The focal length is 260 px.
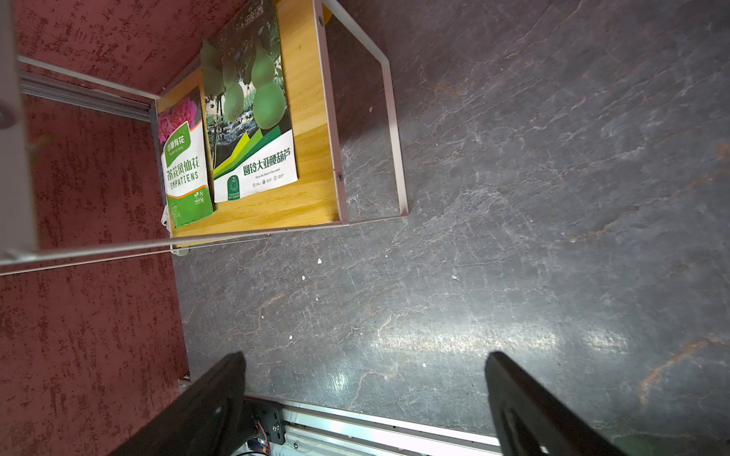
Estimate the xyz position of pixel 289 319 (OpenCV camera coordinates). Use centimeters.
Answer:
(-13.4, 16.9, 48.3)

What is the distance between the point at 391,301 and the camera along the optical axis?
37.5 centimetres

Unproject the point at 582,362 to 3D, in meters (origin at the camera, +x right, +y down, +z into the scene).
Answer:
(0.233, 0.136, 0.268)

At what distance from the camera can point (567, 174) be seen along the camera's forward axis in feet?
0.873

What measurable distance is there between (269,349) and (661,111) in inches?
24.80

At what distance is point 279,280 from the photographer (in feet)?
1.608

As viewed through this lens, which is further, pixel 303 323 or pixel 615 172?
pixel 303 323

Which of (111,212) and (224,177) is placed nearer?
(224,177)

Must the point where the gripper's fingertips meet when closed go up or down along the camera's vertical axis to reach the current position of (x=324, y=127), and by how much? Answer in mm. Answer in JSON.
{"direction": "up", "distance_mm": 126}

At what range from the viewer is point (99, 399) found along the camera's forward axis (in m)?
0.581

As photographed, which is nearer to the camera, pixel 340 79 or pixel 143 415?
pixel 340 79

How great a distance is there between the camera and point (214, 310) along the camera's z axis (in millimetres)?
604

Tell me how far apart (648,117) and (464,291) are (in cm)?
23.4

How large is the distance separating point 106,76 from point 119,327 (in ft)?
1.889

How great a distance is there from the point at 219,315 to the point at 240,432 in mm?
226

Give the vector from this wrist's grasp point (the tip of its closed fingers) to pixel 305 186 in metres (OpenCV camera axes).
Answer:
(-0.051, -0.082, 0.138)

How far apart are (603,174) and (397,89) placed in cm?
25.0

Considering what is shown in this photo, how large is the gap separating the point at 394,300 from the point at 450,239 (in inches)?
4.55

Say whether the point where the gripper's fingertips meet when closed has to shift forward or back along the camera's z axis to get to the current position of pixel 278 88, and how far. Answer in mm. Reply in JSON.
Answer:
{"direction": "forward", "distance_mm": 145}

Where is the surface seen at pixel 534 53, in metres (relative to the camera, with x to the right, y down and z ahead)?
(0.188, -0.170, 0.275)

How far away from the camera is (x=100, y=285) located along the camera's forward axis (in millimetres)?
616

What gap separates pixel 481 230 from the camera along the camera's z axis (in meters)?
0.310

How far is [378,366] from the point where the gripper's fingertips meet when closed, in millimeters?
335

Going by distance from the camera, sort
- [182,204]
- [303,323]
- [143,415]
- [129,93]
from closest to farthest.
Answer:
[182,204] → [303,323] → [143,415] → [129,93]

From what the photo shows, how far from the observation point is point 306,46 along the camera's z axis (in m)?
0.224

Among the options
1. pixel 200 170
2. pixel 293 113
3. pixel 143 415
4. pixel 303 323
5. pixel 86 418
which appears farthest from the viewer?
pixel 143 415

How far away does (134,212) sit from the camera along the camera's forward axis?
69.9cm
